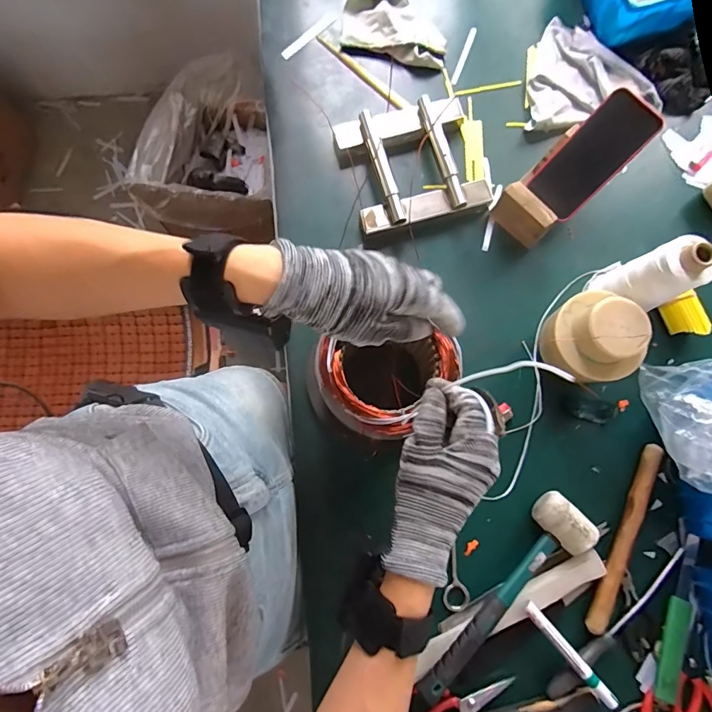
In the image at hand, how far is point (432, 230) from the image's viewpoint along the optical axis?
0.635 meters

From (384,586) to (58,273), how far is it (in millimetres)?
302

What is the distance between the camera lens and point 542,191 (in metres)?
0.628

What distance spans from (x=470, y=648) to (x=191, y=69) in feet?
4.154

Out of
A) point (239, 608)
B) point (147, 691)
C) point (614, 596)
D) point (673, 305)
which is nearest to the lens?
point (147, 691)

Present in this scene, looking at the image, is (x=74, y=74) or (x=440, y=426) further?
(x=74, y=74)

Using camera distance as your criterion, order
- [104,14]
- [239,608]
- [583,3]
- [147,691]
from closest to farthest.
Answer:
[147,691] → [239,608] → [583,3] → [104,14]

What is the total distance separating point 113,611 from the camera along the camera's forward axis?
19.4 cm

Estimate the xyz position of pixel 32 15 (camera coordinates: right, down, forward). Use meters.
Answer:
(-0.874, -0.922, 1.168)

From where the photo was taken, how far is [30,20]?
117.9 centimetres

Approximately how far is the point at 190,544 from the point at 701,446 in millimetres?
540

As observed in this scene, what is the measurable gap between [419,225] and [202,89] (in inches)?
32.69

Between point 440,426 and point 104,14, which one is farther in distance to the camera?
point 104,14

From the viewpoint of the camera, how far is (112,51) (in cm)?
128.9

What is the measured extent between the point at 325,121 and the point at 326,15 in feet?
0.624

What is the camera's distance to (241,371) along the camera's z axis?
641 millimetres

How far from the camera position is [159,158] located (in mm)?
995

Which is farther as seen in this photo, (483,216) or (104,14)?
(104,14)

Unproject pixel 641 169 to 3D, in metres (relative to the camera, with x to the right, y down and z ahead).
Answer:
(0.446, -0.291, 0.675)

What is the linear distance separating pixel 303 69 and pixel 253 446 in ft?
1.926

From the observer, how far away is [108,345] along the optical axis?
0.812 m

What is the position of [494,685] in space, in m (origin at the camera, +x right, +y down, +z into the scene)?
(0.167, 0.398, 0.522)

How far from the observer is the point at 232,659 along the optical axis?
0.324m
